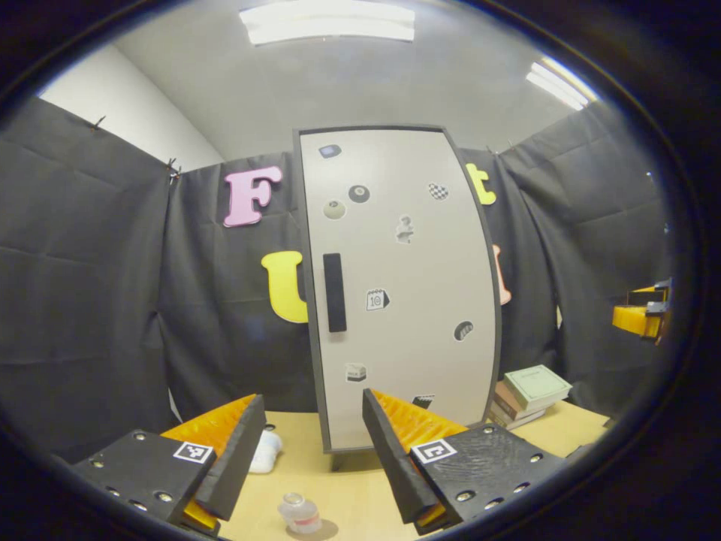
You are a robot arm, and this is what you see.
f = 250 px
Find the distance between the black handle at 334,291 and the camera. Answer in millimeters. 408 mm
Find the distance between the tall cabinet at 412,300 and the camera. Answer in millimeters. 455 mm
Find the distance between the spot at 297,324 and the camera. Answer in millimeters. 961 mm
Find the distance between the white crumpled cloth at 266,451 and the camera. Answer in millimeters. 446 mm
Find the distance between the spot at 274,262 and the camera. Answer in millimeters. 990 mm
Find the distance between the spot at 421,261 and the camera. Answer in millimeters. 465 mm
